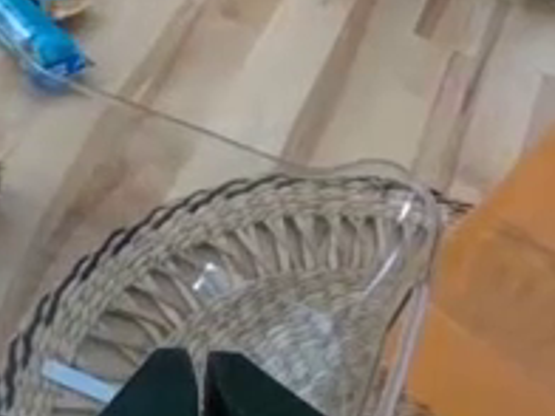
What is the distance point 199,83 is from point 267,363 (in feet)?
0.63

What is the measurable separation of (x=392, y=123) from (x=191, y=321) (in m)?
0.20

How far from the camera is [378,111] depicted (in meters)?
0.58

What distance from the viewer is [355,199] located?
53.3 cm

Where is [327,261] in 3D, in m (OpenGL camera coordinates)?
(0.024, -0.029, -0.503)

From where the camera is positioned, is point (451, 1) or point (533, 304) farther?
point (451, 1)

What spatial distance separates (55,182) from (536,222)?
0.902ft

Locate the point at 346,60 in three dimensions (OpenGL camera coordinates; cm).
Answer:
(4.1, 9.4, -60.5)

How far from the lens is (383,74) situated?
0.61 metres

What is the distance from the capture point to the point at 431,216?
0.54 m

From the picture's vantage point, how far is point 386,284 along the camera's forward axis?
0.50 m

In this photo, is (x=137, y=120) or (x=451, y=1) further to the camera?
(x=451, y=1)

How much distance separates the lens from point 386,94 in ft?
1.96

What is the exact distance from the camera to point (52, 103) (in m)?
0.53

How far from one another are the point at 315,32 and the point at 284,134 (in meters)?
0.09

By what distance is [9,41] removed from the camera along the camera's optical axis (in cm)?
53.6

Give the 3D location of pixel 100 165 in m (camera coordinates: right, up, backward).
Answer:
(-0.100, 0.024, -0.507)

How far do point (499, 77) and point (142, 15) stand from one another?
234mm

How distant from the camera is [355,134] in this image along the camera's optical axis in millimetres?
568

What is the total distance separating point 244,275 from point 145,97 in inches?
5.28
